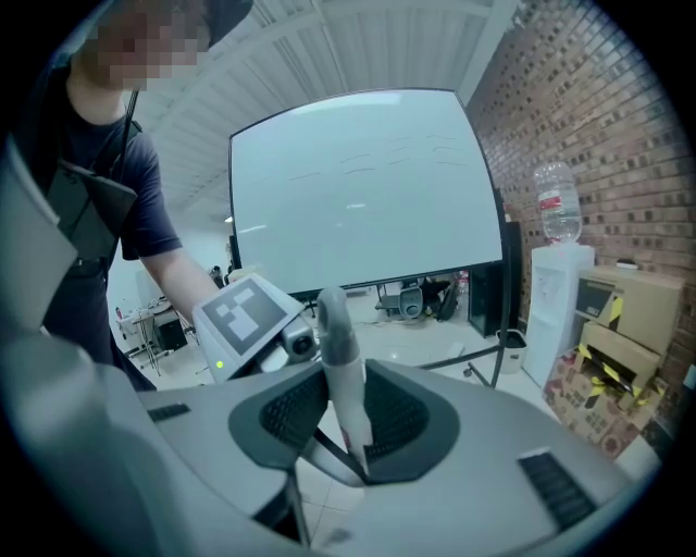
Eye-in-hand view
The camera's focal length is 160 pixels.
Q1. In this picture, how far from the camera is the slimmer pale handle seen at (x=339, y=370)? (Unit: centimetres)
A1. 8.7 cm.

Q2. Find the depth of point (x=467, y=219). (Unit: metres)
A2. It's roughly 0.547 m from the lens.

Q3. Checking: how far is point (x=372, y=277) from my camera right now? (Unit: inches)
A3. It's about 24.4 in away.

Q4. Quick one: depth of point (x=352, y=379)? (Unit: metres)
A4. Looks like 0.089 m.

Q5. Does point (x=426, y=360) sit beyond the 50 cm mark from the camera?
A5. Yes.

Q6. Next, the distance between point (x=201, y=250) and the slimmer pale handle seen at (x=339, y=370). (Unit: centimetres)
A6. Straight line: 475.0 cm.

